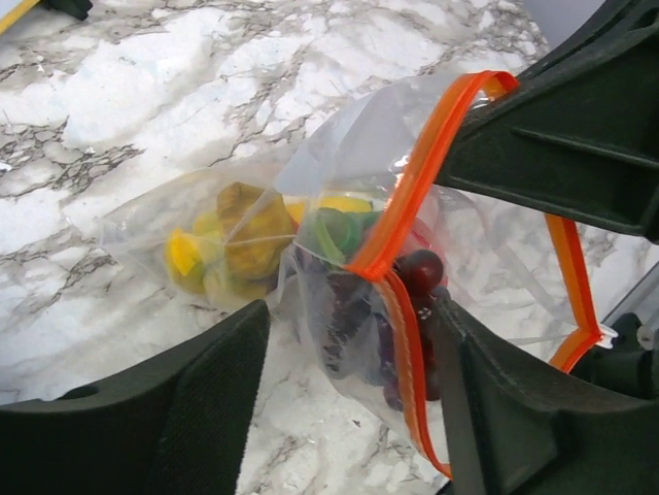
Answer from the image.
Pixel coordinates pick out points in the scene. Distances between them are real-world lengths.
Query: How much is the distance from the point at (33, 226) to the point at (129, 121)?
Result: 0.109 metres.
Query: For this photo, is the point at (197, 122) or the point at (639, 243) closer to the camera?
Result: The point at (197, 122).
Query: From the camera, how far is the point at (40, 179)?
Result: 0.347 metres.
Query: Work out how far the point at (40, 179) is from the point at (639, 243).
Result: 0.658 metres.
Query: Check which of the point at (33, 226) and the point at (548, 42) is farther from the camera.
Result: The point at (548, 42).
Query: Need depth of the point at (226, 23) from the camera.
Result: 0.436 metres.
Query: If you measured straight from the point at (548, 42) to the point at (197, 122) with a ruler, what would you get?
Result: 0.504 metres.
